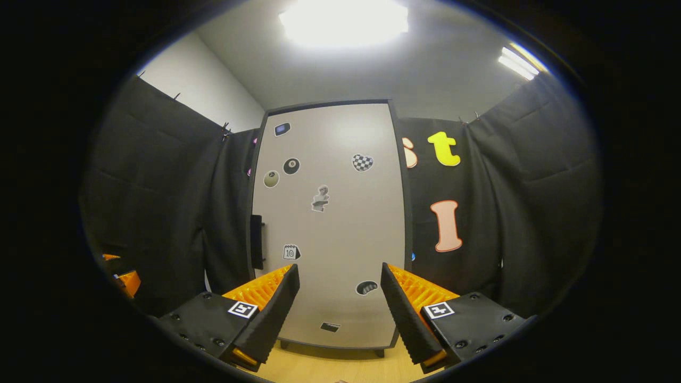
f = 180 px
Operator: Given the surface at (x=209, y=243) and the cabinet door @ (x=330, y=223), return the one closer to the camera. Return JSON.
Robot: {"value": "cabinet door @ (x=330, y=223)"}
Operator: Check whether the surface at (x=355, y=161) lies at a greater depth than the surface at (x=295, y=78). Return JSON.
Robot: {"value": false}
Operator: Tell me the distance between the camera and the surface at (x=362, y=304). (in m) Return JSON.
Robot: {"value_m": 0.310}
